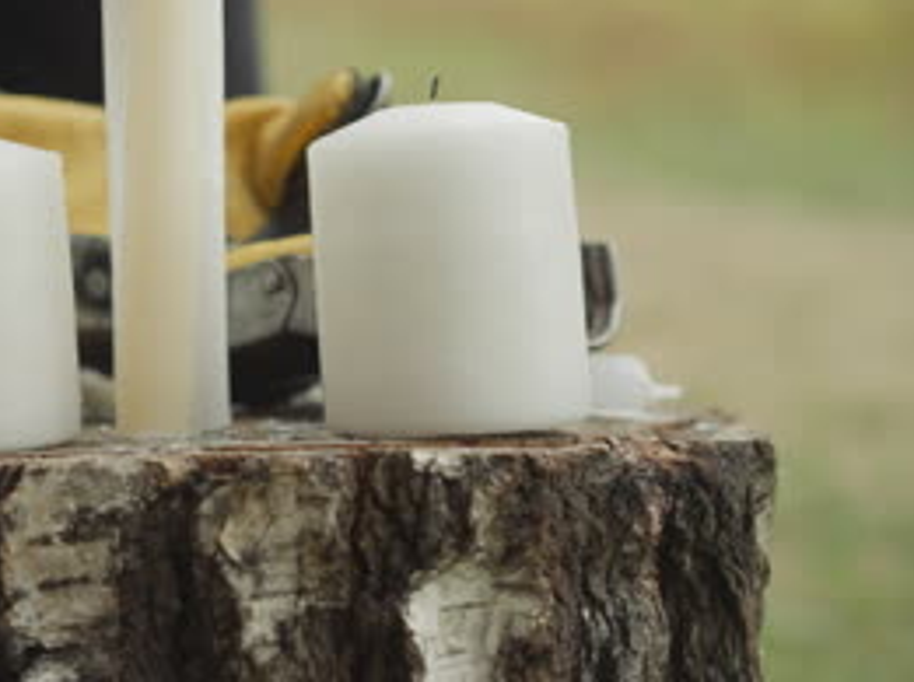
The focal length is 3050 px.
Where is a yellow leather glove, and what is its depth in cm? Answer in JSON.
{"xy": [246, 152], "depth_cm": 97.9}
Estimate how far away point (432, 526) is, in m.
0.774
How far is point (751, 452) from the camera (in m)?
0.806
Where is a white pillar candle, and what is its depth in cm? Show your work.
Pixel: (449, 274)
Opposite edges: (432, 106), (467, 431)
Size in the image = √((467 - 432)² + (431 - 106)²) = 327 px
Actual size ≈ 8.5 cm
Depth = focal length · actual size / size in the image = 3050 · 8.5 / 327 = 79.3 cm
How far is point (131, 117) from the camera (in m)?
0.833
